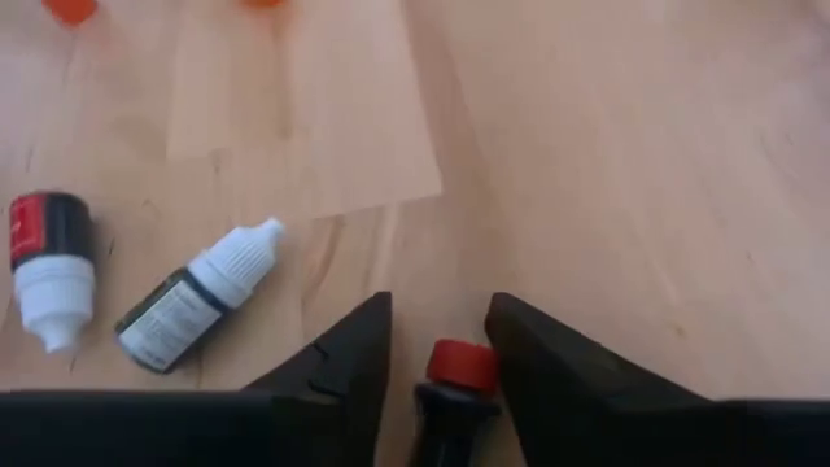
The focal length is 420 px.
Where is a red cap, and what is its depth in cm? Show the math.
Location: (462, 367)
Edges: (460, 388), (470, 343)
Span in pixels = sqrt((470 - 460)^2 + (388 - 343)^2) = 46 px
True span: about 1.0 cm
Depth = focal length * true span / span in pixels = 420 * 1.0 / 46 = 9.1 cm
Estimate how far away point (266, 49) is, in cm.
16.0
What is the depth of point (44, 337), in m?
0.12
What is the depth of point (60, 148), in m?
0.16
